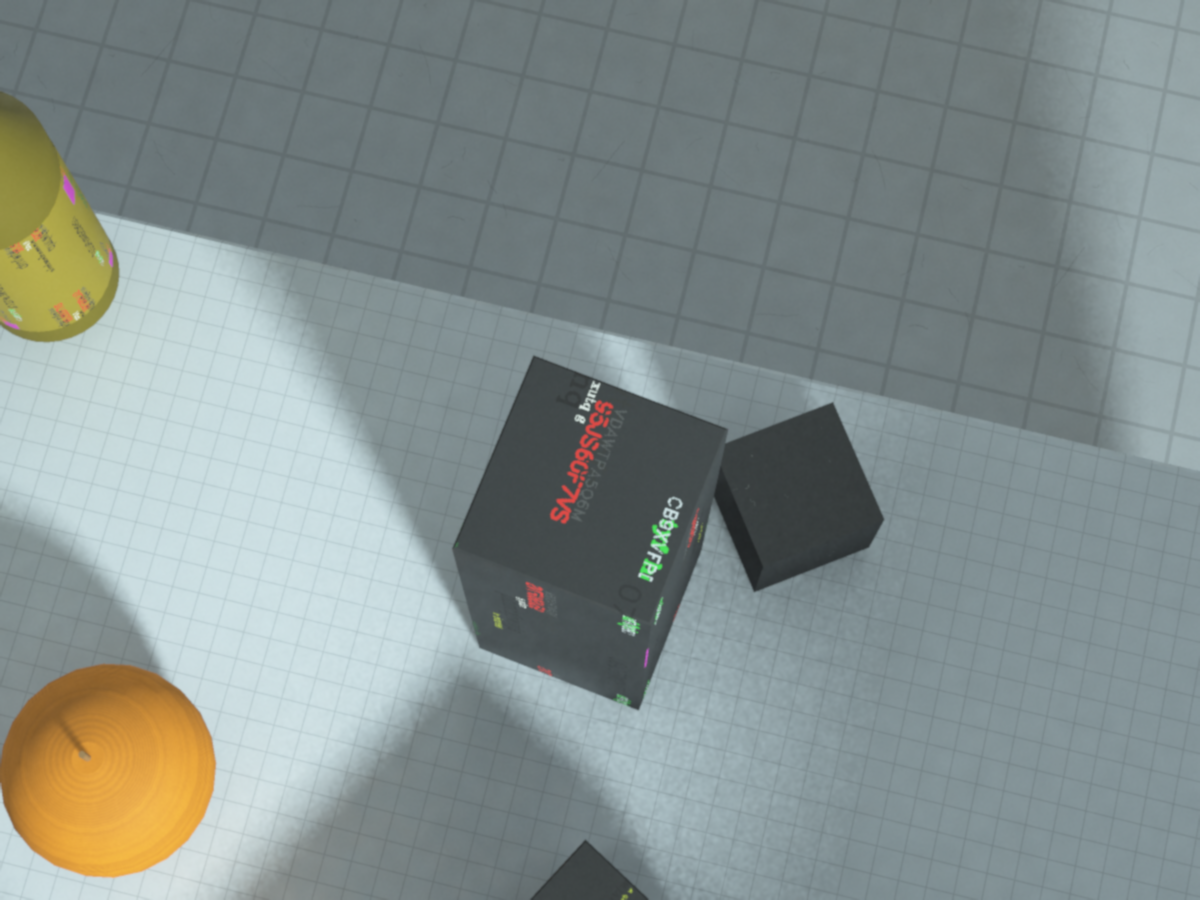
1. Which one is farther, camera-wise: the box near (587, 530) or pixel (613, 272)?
Pixel (613, 272) is the farther one.
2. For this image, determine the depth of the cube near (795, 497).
Close to 89.1 centimeters.
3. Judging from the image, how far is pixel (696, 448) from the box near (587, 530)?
Best guess: 4.5 centimeters.
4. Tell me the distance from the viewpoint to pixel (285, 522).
It's 94.0 centimeters away.
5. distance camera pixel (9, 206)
It's roughly 83.1 centimeters from the lens.
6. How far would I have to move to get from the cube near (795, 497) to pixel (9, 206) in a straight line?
~31.7 centimeters
